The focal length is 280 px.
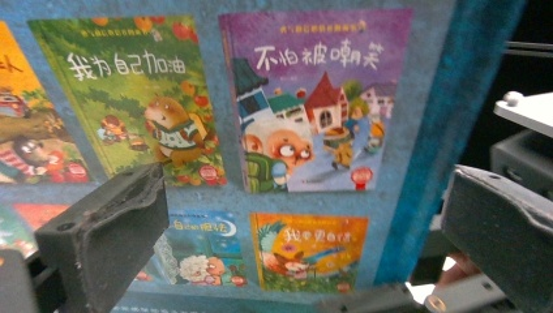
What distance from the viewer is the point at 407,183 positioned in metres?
0.111

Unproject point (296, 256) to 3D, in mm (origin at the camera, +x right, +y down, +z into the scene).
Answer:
(9, 47, 134)

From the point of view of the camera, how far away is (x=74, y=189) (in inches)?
4.04

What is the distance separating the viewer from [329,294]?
0.145 meters

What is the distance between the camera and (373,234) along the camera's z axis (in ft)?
0.406

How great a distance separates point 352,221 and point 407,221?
23 mm

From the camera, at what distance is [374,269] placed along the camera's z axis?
0.134 meters

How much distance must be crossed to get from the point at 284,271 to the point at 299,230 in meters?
0.028

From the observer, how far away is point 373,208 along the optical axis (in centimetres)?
11.7

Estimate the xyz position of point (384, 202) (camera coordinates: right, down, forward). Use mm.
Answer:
(44, 19, 116)

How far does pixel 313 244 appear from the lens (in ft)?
0.424

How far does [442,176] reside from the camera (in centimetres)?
10.8

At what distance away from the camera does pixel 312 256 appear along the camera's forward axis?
133mm

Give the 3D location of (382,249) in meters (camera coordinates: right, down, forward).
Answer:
(0.048, 0.042, 0.127)
